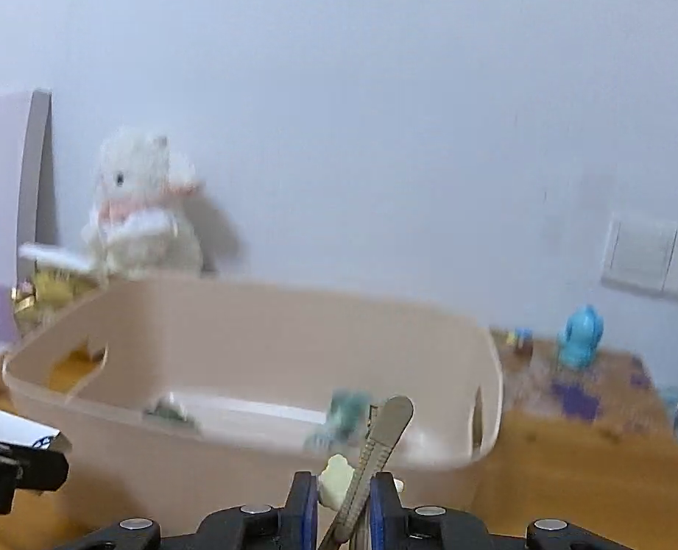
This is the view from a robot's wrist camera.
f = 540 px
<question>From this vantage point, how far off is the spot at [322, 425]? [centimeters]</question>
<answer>Roughly 43.2 cm from the viewpoint.</answer>
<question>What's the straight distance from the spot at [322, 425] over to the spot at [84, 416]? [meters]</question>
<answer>roughly 0.225 m</answer>
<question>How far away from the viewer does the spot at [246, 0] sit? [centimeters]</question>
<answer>About 61.1 cm.</answer>
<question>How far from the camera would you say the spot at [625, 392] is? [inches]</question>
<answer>I'd estimate 20.9 in.</answer>
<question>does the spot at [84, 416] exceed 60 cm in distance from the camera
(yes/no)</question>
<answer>No</answer>
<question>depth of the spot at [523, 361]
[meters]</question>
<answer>Depth: 0.583 m.</answer>
